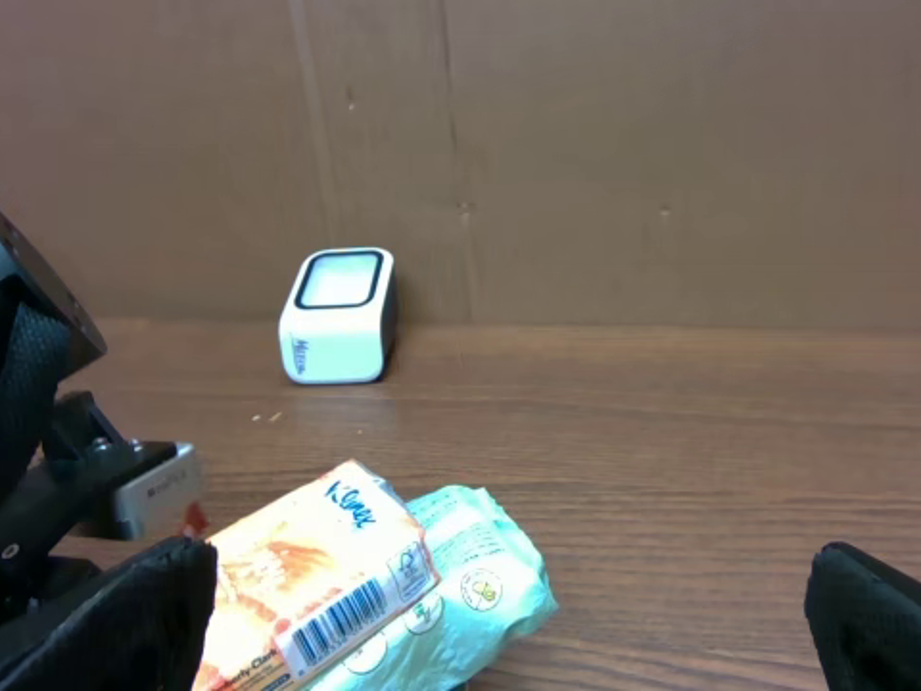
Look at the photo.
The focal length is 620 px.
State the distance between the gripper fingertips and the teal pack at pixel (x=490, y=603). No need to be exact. 10 cm
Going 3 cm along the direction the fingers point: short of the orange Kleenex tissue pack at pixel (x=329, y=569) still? Yep
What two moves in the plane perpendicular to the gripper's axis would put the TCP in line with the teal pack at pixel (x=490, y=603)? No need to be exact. 1 cm to the left / 8 cm down
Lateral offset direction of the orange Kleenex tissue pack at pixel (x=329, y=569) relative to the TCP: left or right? Left
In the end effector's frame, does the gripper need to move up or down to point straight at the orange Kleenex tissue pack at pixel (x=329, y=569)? Down
